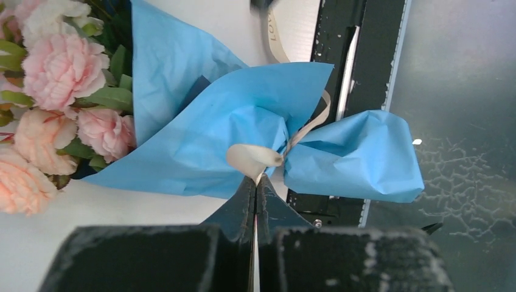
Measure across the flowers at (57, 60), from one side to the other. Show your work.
Actual size: about 5.8 cm
Opposite edges: (44, 37), (79, 97)
Apparent size = sqrt((79 - 44)^2 + (97 - 37)^2) = 69 px
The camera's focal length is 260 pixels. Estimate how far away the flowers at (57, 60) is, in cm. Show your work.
Distance = focal length * actual size / apparent size = 260 * 5.8 / 69 = 21.9 cm
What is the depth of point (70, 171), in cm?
29.0
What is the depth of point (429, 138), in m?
0.403
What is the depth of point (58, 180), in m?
0.292
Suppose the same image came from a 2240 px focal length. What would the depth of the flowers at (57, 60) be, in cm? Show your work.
Distance = focal length * actual size / apparent size = 2240 * 5.8 / 69 = 188.3 cm
